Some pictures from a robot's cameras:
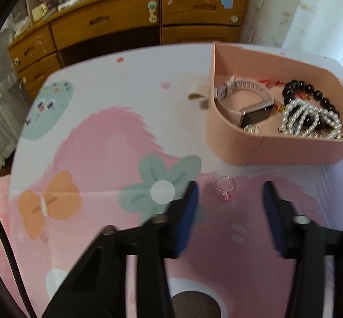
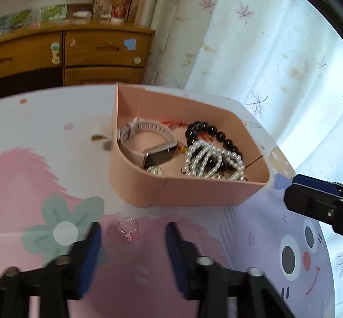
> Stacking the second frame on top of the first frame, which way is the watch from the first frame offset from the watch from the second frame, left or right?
Right
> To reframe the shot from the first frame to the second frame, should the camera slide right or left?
Right
